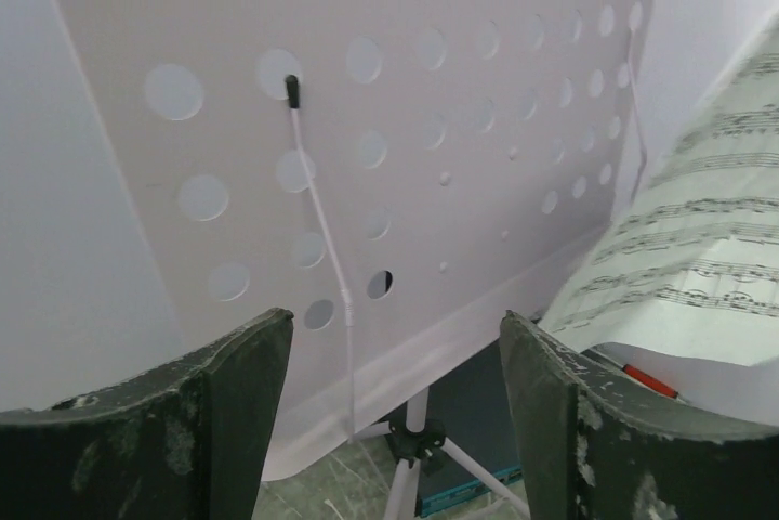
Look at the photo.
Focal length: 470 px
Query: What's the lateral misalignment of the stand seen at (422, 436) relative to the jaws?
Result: 1.5 centimeters right
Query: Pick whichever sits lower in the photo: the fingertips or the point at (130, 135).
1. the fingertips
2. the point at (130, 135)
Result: 1
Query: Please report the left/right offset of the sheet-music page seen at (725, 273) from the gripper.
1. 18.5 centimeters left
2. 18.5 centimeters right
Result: 2
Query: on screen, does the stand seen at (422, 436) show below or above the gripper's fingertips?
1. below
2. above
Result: 1
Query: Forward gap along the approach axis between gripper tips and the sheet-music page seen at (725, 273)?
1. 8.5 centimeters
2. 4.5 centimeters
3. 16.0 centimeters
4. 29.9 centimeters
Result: 1
